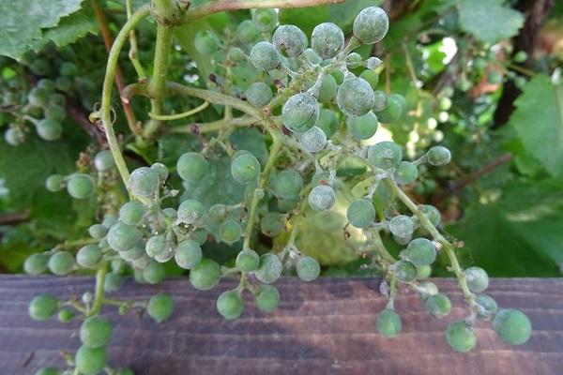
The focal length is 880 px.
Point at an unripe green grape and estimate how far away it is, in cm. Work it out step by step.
Position in the image: (300, 112)
Opposite edges: (288, 128), (312, 96)
Size in the image = sqrt((312 - 288)^2 + (128 - 96)^2) = 40 px
Physical size: about 1.0 cm
Depth = focal length * physical size / size in the image = 880 * 1.0 / 40 = 22.0 cm
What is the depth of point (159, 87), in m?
0.272
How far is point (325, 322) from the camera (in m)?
0.287
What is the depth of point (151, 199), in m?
0.246
